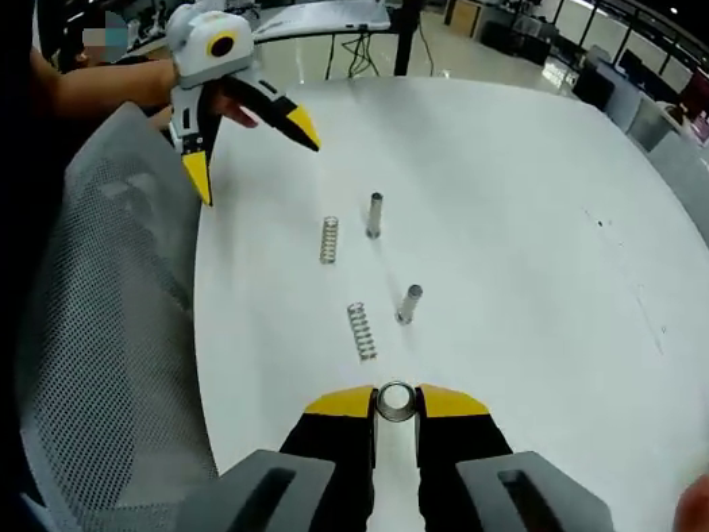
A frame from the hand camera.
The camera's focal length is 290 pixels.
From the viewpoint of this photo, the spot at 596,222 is 34.2 cm away.
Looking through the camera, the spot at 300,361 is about 24.2 cm away.
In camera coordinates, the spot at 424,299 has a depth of 27.4 cm.
